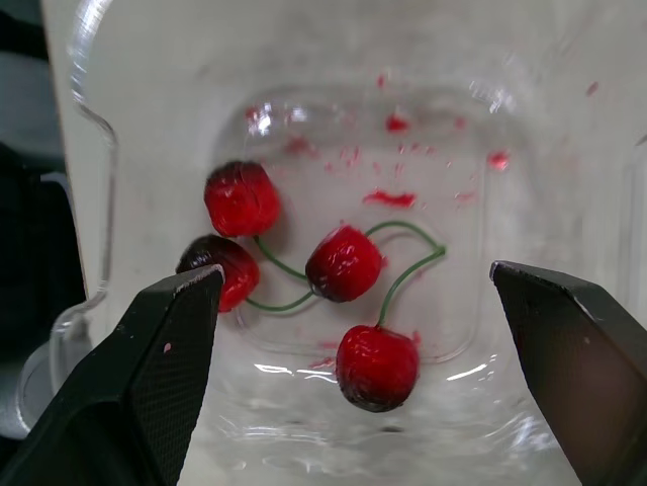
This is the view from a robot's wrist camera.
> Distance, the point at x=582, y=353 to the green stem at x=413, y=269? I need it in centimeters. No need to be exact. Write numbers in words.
Nine centimetres
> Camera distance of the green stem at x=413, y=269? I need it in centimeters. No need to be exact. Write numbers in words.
Fifteen centimetres
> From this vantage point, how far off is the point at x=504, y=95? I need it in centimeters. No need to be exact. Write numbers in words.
Fifteen centimetres
